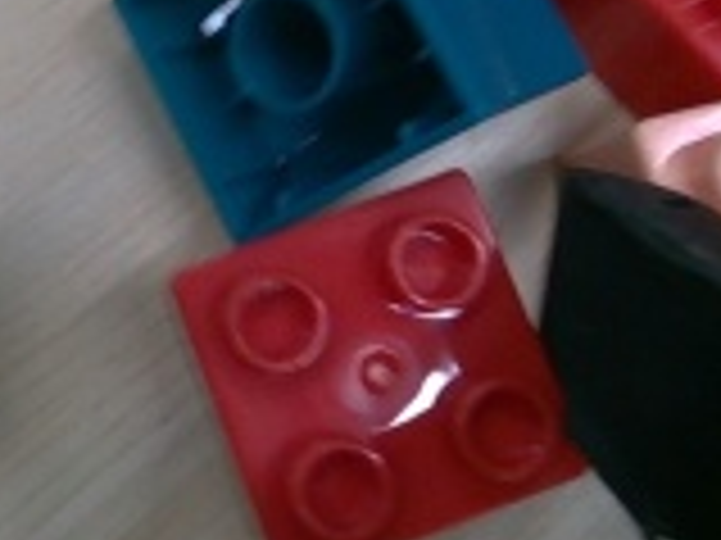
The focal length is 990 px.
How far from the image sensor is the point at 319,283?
3.88 inches

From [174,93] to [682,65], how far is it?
0.053 metres

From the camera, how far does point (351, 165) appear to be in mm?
101

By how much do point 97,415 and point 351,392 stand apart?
0.031m

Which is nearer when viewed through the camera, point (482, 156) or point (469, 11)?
point (469, 11)

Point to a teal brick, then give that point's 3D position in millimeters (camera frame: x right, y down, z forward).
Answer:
[342,24], at (-2, -24, 96)

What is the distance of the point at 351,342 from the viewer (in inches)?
3.89

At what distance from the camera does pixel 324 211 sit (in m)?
0.104

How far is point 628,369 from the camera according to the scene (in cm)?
8.6

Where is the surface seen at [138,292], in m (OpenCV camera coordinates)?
(-0.026, 0.003, 0.113)

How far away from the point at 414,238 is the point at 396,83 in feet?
0.050

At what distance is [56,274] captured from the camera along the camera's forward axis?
11.0 centimetres

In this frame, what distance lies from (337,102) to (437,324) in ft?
0.079

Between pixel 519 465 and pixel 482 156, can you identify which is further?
pixel 482 156

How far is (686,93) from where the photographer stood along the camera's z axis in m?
0.116

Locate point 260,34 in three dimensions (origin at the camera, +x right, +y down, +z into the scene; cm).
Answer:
(-1.0, -2.5, 10.3)

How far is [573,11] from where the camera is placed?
0.118m

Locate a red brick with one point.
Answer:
(378, 374)
